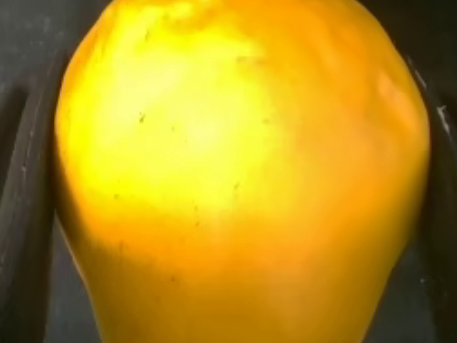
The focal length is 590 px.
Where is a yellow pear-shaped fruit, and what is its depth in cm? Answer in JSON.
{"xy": [243, 133], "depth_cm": 8.5}
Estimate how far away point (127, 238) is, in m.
0.09
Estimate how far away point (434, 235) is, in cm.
10.4
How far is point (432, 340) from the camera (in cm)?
19.4
